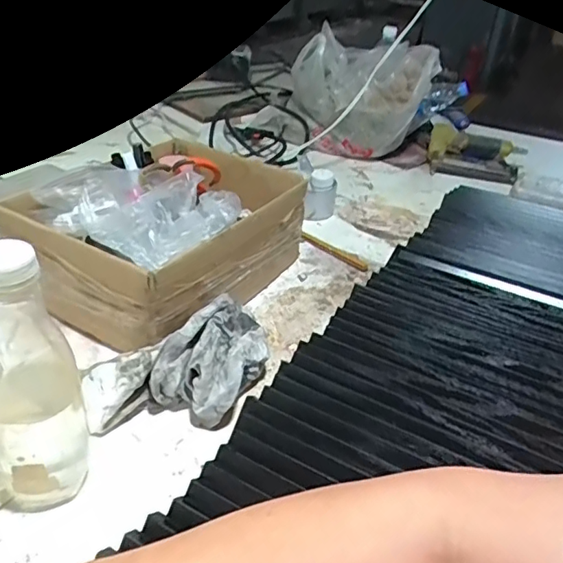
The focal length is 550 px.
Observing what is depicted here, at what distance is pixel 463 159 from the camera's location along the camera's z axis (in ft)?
3.943

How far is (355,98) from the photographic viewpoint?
3.643ft

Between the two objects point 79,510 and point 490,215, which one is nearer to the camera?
point 79,510

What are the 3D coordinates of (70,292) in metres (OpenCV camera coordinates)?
(-0.237, 0.013, 0.616)

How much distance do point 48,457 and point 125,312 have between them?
184 millimetres

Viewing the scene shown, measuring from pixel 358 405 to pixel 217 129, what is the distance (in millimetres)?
905

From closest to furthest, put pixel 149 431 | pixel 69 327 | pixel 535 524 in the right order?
pixel 535 524 < pixel 149 431 < pixel 69 327

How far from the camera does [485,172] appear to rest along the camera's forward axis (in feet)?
3.843

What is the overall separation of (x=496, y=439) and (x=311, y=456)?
17.0 centimetres

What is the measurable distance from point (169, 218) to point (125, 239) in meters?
0.060

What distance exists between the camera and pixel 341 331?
615 mm

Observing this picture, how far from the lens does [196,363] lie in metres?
0.529

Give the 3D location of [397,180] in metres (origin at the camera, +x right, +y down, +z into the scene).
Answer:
(0.248, -0.217, 1.176)

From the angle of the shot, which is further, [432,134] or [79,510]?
[432,134]

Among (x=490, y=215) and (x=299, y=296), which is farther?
(x=490, y=215)

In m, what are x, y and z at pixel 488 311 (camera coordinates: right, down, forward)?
(0.250, 0.036, 0.663)

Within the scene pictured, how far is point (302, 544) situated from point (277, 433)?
0.260m

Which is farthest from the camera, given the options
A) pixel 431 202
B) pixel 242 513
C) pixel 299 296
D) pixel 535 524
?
pixel 431 202

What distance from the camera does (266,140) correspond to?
1264mm

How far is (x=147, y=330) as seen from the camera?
0.584 m

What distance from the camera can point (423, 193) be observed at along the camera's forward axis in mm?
1128

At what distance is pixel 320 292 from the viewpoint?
30.21 inches

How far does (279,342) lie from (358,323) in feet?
0.328
